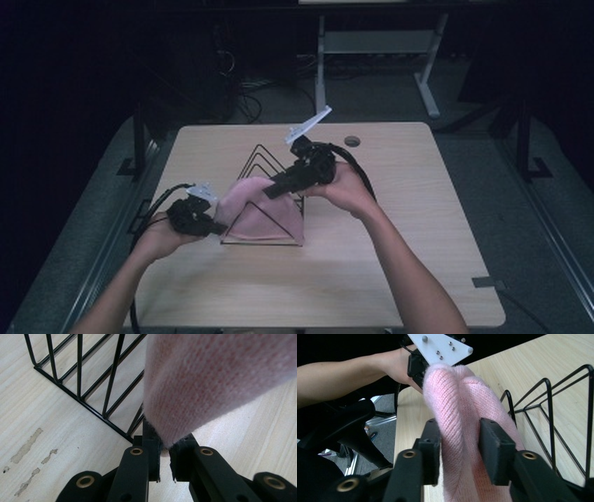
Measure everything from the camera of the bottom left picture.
> Checking: how far is the knit hem @ (x=164, y=439) from my camera right now?
8.6 centimeters.
> Depth estimate for the spot at (x=197, y=488), please.
6.9 centimeters.
> Find the distance between the spot at (x=72, y=377) and the camera.
17.1 centimeters.
> Please compute the straight-line distance between the spot at (x=131, y=398) and the knit hem @ (x=164, y=439).
9.6 centimeters.
> Determine the distance from the spot at (x=289, y=428) to the spot at (x=70, y=462).
24.7 centimeters.
> Please identify which of the spot at (x=70, y=462) and the spot at (x=289, y=428) is nearest the camera.
The spot at (x=70, y=462).
> Tell me the distance from the camera to the spot at (x=131, y=398).
17.1 centimeters.
